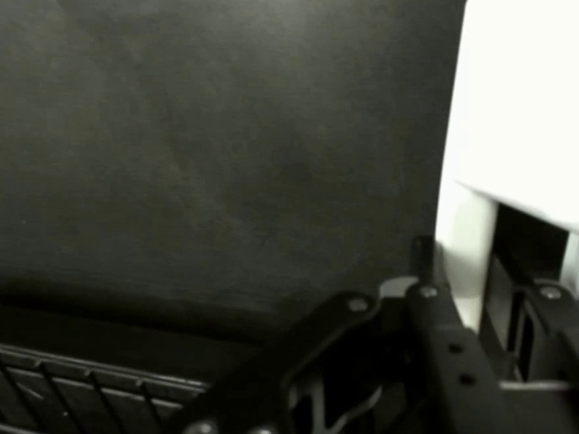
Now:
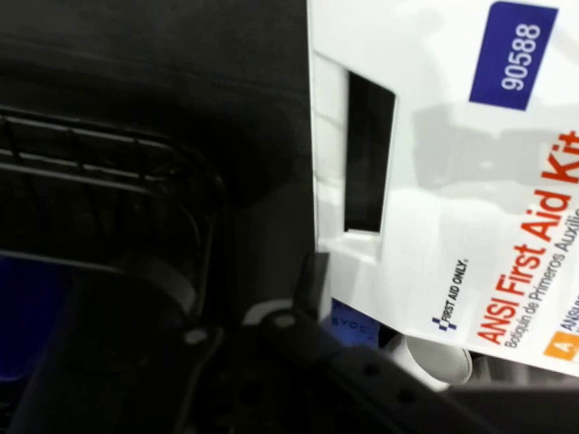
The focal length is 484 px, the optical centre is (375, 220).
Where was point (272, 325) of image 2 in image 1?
on the gripper
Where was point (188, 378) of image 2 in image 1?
on the gripper
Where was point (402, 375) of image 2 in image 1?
on the gripper
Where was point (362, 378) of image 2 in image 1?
on the gripper
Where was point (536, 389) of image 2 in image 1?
on the gripper
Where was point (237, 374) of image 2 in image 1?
on the gripper
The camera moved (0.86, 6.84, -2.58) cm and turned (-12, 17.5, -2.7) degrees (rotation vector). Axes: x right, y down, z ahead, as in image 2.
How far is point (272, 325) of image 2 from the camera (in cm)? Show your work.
In image 1: it moves with the camera, so can't triangulate
Estimated depth ≈ 11.1 cm
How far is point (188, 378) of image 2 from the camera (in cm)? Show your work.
In image 1: it moves with the camera, so can't triangulate
Estimated depth ≈ 9.2 cm
